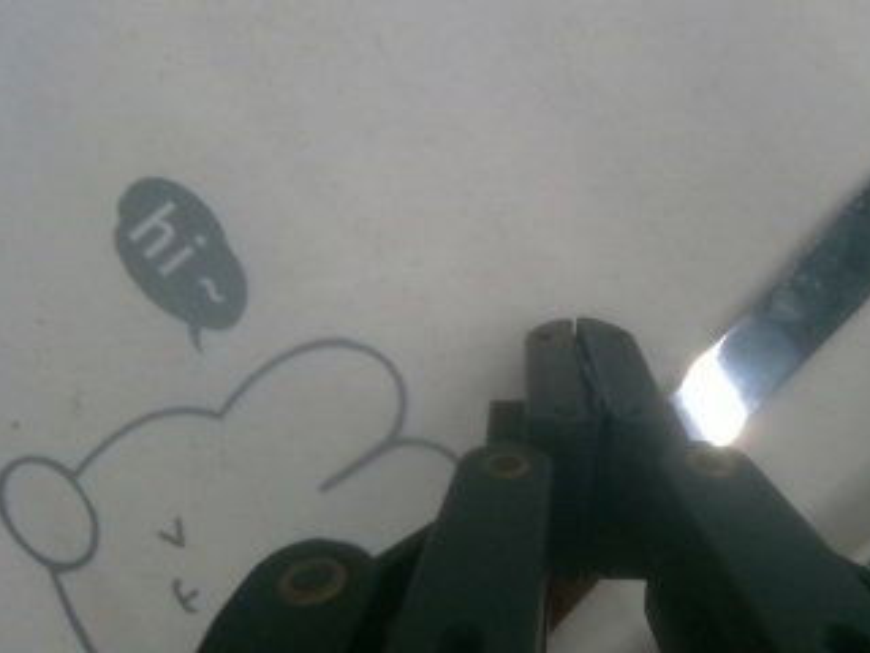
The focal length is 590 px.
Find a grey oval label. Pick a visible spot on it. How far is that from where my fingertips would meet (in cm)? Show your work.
Where the fingertips would meet: pixel (567, 360), depth ~ 11.2 cm
Grey oval label: pixel (175, 251), depth ~ 11.3 cm
Forward = object depth - fingertip depth = 11.3 - 11.2 = 0.1 cm
Right of the fingertips ~ -7.5 cm
Down from the fingertips ~ -2.1 cm
Total distance = sqrt(forward**2 + right**2 + down**2) = sqrt(0.1**2 + (-7.5)**2 + (-2.1)**2) = 7.8 cm
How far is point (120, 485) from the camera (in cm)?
11.0
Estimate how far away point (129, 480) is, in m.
0.110
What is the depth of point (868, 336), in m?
0.119
